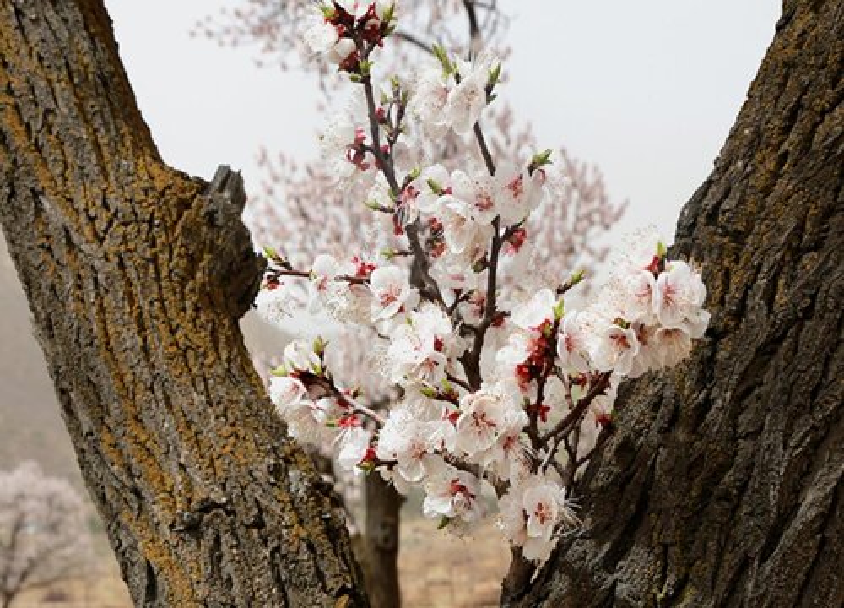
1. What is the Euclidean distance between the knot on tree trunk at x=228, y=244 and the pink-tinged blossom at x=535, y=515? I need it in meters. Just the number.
0.219
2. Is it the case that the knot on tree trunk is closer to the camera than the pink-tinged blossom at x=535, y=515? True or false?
false
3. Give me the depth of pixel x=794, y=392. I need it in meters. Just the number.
0.646
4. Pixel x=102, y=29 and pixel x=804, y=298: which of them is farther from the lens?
pixel x=102, y=29
